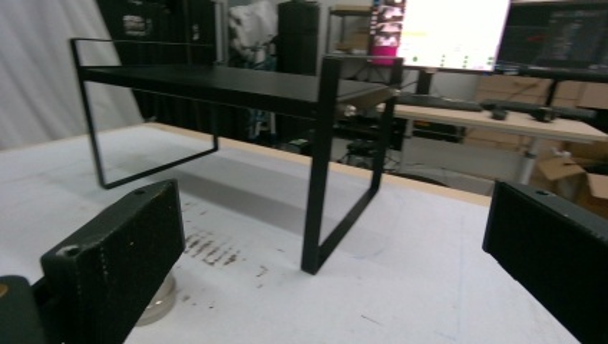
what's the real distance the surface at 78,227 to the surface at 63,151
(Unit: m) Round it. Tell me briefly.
It's about 0.28 m.
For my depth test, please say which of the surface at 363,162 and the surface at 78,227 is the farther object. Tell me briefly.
Probably the surface at 363,162.
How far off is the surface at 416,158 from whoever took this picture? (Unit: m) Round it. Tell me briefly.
I'd say 1.68 m.
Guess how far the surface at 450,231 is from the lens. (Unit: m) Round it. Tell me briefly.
It's about 0.35 m away.
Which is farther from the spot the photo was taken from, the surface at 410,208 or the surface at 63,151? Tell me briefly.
The more distant is the surface at 63,151.
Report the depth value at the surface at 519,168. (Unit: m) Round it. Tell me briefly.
Depth: 1.46 m.
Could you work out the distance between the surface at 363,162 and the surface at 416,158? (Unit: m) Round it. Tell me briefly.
They're about 0.29 m apart.
